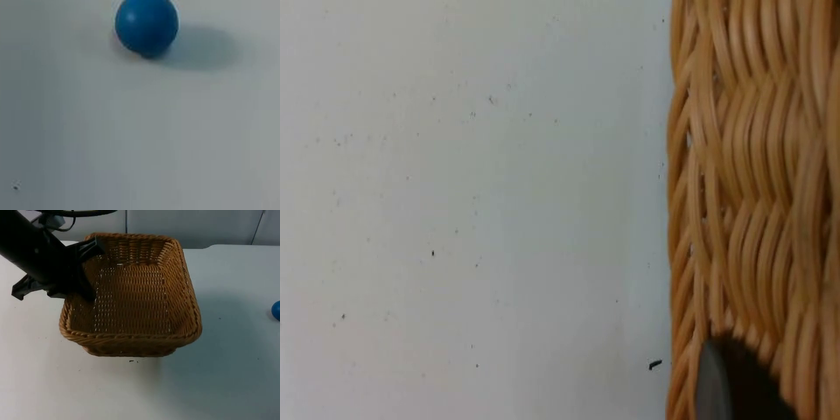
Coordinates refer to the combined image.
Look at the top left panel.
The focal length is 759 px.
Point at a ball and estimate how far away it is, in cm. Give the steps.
Position in the image: (146, 22)
Edges: (117, 8), (175, 37)
Span in pixels = √((175 − 117)² + (37 − 8)²) = 65 px
Actual span ≈ 4.3 cm
Distance from the camera = focal length × actual span ÷ span in pixels = 759 × 4.3 ÷ 65 = 50.2 cm
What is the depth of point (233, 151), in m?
0.473
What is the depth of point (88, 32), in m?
0.543
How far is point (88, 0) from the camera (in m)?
0.564
